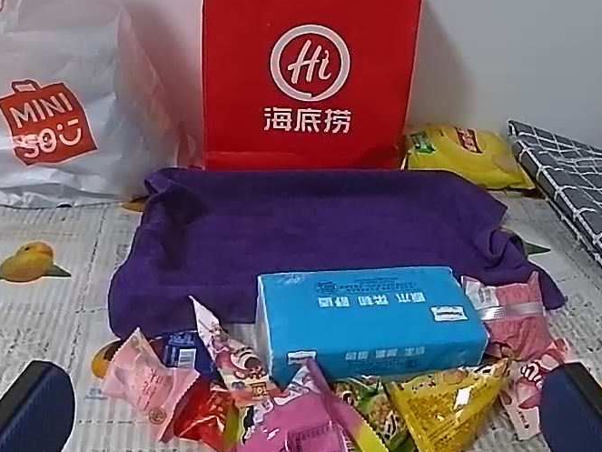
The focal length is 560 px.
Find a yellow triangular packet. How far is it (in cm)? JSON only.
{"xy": [446, 408], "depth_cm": 33.8}
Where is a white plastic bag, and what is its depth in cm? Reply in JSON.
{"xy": [28, 85], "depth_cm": 49.5}
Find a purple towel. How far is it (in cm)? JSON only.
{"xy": [319, 222], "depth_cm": 58.5}
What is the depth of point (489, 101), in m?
0.755
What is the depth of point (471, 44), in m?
0.705
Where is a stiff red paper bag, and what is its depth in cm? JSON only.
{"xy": [314, 58], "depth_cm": 57.5}
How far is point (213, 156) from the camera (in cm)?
62.0
